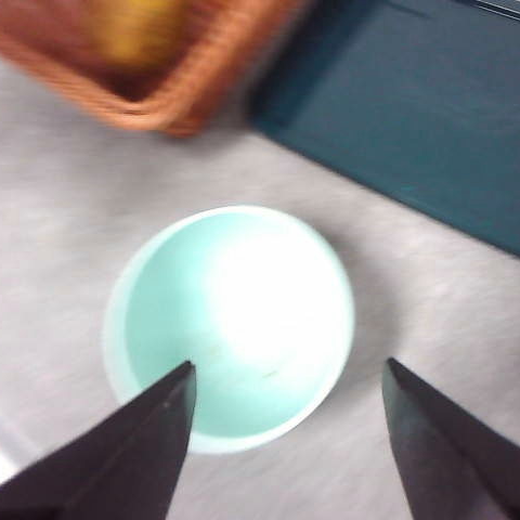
Query: Tell me which way the brown wicker basket at column 39, row 35 should move sideways to be centred in the frame.
a) left
b) right
Result: b)
Query: Which sideways direction should the gripper take to line up with the bowl at column 239, row 291?
a) left
b) right
Result: a)
Query: Looking at the picture, is the bowl at column 239, row 291 down or up from the brown wicker basket at column 39, row 35? Just say which.
a) down
b) up
Result: a)
